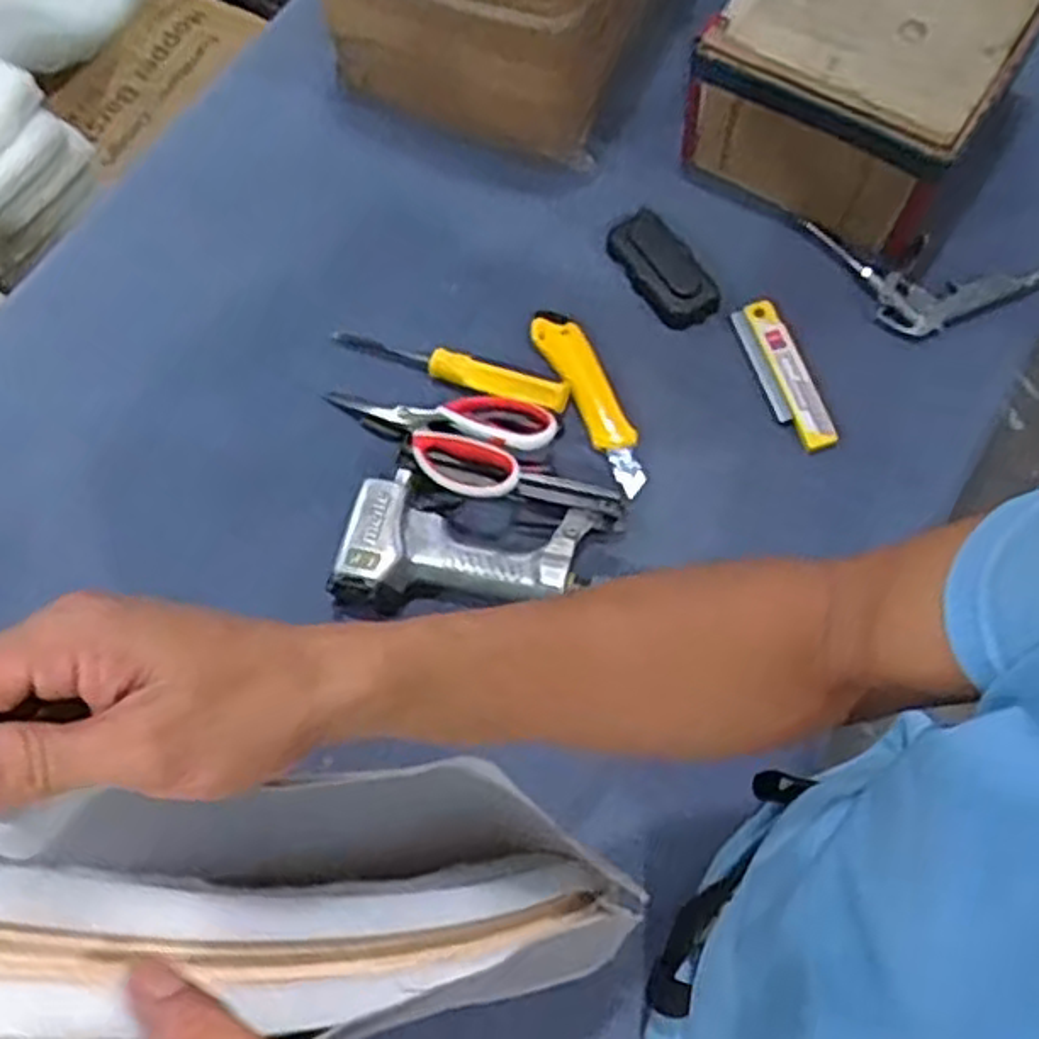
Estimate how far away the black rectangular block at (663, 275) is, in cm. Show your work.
Edge pixels: (624, 216), (702, 323)
True span parallel to the image plane ~ 10.8 cm
Span in the image = sqrt((702 - 624)**2 + (323 - 216)**2) = 132 px
Focal length ~ 960 px
Depth = focal length * true span / span in the image = 960 * 10.8 / 132 = 78.5 cm
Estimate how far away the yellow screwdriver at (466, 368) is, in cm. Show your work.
Edge pixels: (335, 334), (570, 402)
True span parallel to the image plane ~ 19.6 cm
Span in the image = sqrt((570 - 335)**2 + (402 - 334)**2) = 245 px
Depth = focal length * true span / span in the image = 960 * 19.6 / 245 = 76.8 cm
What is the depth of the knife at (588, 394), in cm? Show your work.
Edge pixels: (541, 312), (643, 488)
True span parallel to the image plane ~ 16.1 cm
Span in the image = sqrt((643 - 541)**2 + (488 - 312)**2) = 203 px
Depth = focal length * true span / span in the image = 960 * 16.1 / 203 = 76.1 cm
